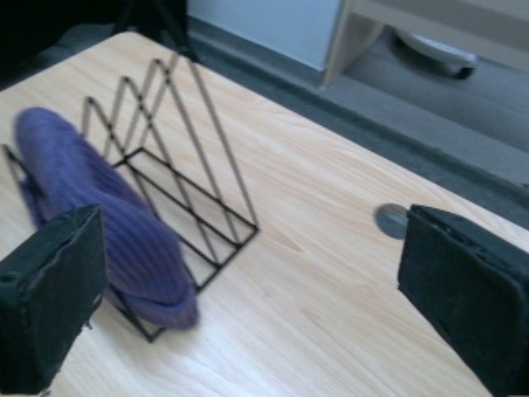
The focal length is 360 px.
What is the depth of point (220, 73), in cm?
160.6
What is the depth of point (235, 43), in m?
1.669
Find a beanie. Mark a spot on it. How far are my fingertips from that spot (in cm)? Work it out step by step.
Where the fingertips would meet: at (251, 219), depth ≈ 11.2 cm
Beanie: at (113, 224), depth ≈ 21.8 cm
Ahead = object depth − fingertip depth = 21.8 − 11.2 = 10.6 cm
Right of the fingertips ≈ -7.5 cm
Down from the fingertips ≈ 0.9 cm
Straight-line distance = √(ahead² + right² + down²) = √(10.6² + (-7.5)² + 0.9²) = 13.0 cm
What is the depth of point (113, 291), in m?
0.287
